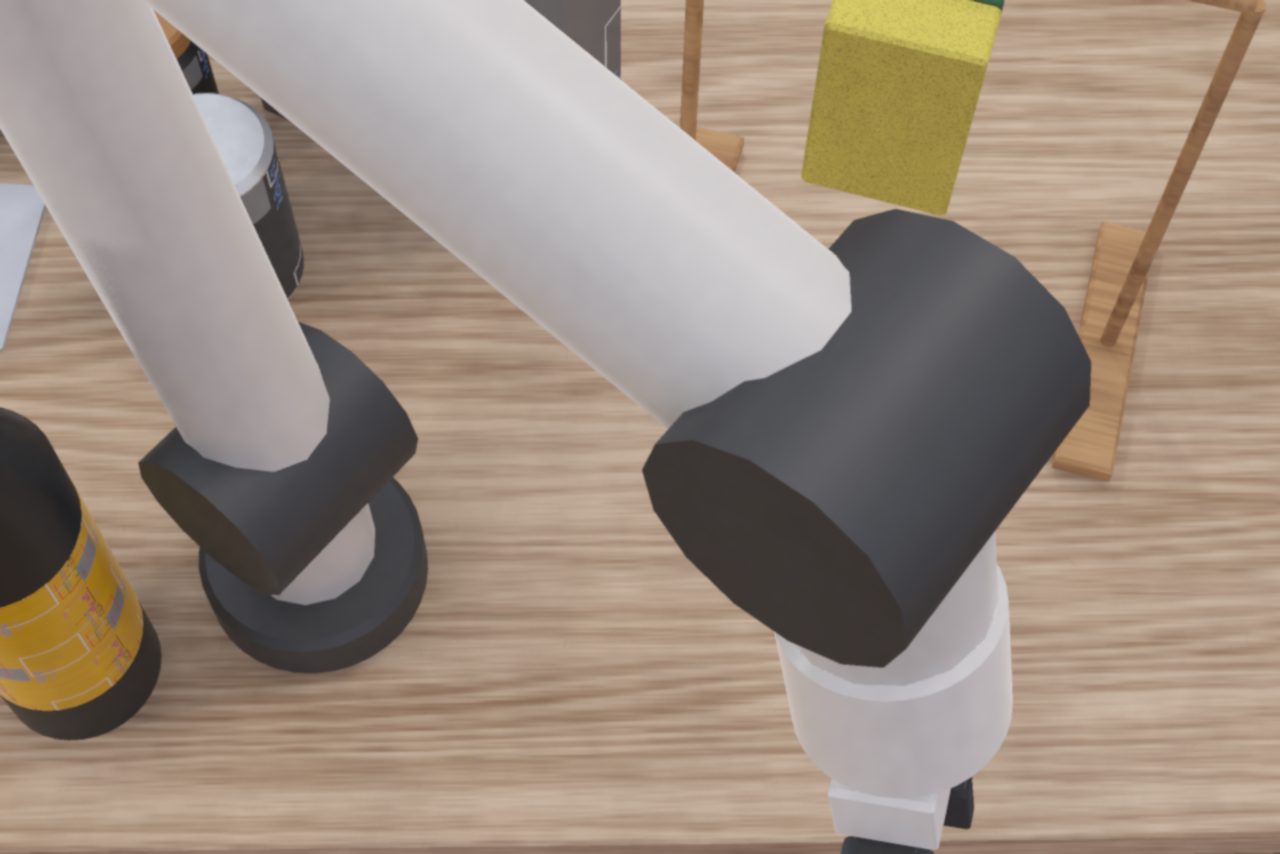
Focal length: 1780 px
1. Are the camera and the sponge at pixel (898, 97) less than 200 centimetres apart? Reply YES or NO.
YES
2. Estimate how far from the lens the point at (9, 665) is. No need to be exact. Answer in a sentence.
The point at (9, 665) sits about 77 centimetres away.
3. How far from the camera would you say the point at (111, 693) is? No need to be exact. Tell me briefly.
82 centimetres from the camera.
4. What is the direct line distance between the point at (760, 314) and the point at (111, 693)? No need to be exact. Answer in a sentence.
I get 49 centimetres.
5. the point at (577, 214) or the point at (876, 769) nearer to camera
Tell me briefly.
The point at (577, 214), it seems.
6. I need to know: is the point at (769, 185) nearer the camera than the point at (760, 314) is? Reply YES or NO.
NO
